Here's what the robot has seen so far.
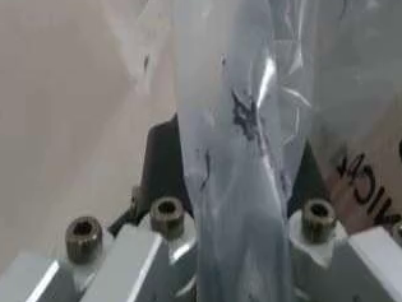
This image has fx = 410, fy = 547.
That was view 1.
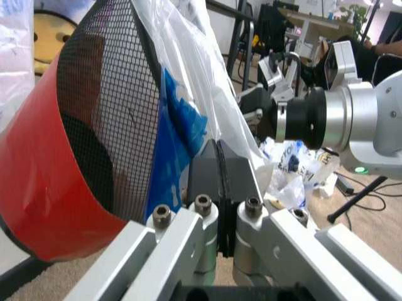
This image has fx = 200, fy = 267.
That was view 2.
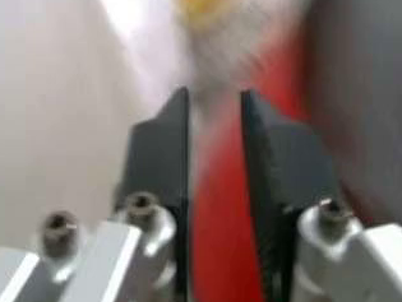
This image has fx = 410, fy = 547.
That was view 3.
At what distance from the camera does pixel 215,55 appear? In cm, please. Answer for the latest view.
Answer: Approximately 48.6 cm.
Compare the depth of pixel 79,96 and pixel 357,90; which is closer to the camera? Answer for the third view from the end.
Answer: Pixel 357,90.
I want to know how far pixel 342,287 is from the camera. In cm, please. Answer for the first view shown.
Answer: Approximately 8.1 cm.
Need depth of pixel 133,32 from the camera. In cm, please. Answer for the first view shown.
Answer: Approximately 41.6 cm.
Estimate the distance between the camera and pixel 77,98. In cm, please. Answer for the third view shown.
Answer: Approximately 40.5 cm.
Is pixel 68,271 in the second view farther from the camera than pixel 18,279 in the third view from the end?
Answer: Yes.
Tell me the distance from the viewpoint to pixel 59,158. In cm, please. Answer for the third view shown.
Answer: Approximately 40.7 cm.
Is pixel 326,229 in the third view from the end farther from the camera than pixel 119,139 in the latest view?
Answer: No.
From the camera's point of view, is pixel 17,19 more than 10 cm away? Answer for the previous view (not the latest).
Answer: Yes.
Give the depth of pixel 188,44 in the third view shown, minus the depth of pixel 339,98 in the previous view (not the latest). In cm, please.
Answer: 15.7 cm.
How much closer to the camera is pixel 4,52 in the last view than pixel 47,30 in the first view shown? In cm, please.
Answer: 7.5 cm.
